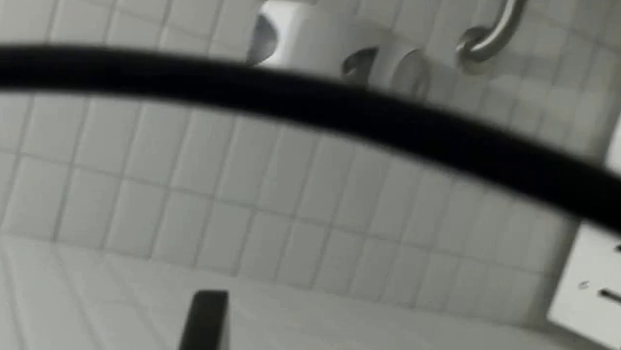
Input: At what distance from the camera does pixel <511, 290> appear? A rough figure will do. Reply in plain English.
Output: Close to 151 cm.
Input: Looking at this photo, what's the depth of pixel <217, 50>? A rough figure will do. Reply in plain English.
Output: Approximately 112 cm.
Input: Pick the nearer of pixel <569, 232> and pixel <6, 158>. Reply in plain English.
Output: Pixel <6, 158>, by the look of it.
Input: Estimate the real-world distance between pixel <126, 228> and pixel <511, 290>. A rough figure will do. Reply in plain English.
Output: That's roughly 84 cm.
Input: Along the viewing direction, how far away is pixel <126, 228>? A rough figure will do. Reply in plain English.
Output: The depth is 110 cm.
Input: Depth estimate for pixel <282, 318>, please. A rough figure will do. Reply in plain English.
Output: It's about 103 cm away.
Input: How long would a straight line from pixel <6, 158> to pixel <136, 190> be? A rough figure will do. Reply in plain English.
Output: Roughly 19 cm.
